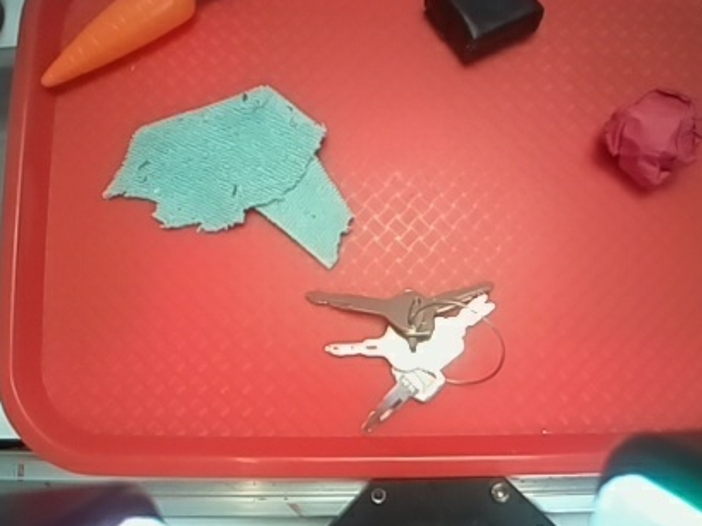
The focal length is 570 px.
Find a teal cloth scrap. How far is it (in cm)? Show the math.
Pixel: (228, 170)
Endpoints: (133, 136), (334, 186)
Apparent span = √((334 - 133)² + (186 - 136)²) = 207 px
Physical span ≈ 11.0 cm
Distance from the camera = focal length × physical span / apparent span = 570 × 11.0 / 207 = 30.3 cm
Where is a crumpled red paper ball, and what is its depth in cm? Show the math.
Pixel: (656, 137)
Endpoints: (619, 166), (693, 103)
Apparent span = √((693 - 619)² + (166 - 103)²) = 97 px
Physical span ≈ 4.9 cm
Distance from the camera = focal length × physical span / apparent span = 570 × 4.9 / 97 = 28.8 cm
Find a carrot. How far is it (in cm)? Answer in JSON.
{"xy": [132, 16], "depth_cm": 28.0}
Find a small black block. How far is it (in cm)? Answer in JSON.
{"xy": [485, 5], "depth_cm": 28.6}
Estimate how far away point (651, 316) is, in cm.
29.8
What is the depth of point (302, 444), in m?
0.283
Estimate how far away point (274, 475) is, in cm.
27.6
